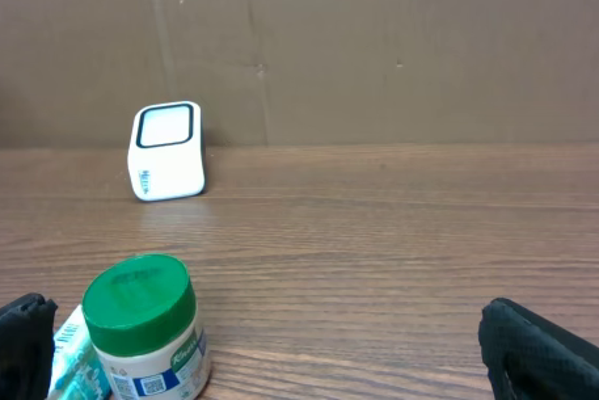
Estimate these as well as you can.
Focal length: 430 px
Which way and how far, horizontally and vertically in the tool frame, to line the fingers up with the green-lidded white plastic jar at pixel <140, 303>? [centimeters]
Left 8.2 cm, then down 10.9 cm.
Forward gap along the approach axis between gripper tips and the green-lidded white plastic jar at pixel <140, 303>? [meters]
Around 0.121 m.
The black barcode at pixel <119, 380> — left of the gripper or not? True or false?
True.
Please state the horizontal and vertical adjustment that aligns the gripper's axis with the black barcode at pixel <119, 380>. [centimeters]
Left 9.5 cm, then down 15.3 cm.
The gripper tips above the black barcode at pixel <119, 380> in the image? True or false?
True.
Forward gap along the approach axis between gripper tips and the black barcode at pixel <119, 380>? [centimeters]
Around 10.3 cm.
